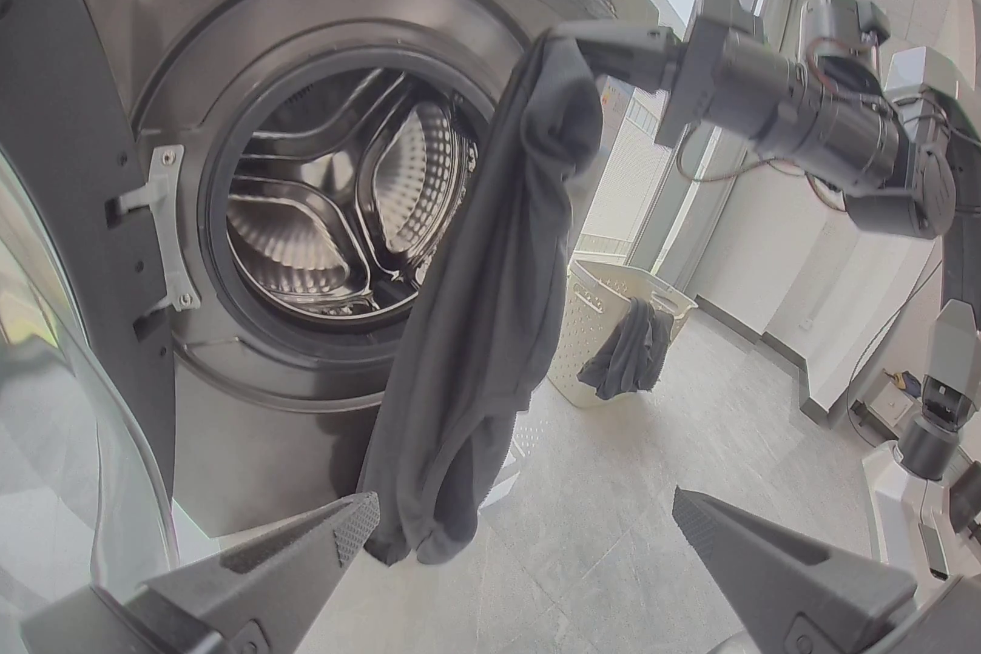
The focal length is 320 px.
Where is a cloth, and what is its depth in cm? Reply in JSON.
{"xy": [630, 362], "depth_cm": 69.6}
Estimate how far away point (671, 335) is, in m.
0.847
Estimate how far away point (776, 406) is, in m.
1.314
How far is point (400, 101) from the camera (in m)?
0.433
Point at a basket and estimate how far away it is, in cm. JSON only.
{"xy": [598, 287], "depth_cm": 73.6}
